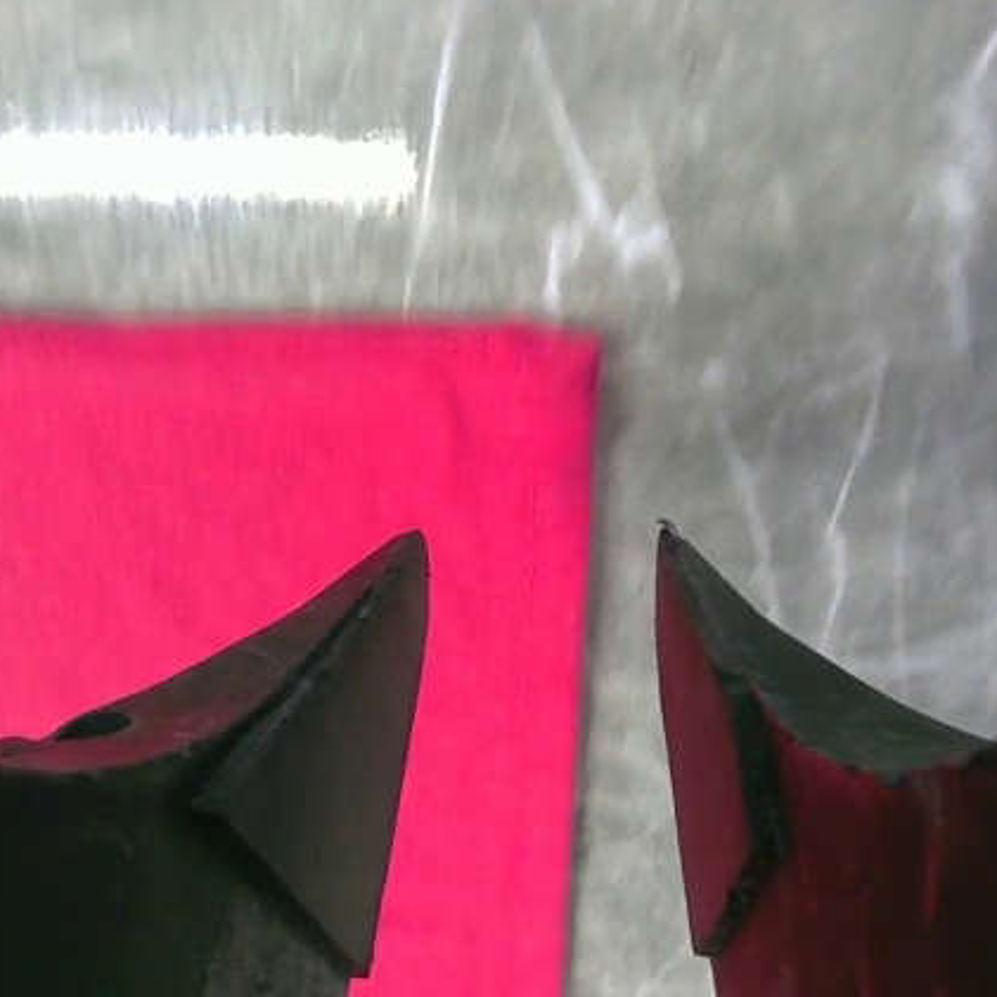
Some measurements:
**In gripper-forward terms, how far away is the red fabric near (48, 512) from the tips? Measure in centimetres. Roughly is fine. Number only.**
4

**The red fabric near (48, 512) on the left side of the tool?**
Yes

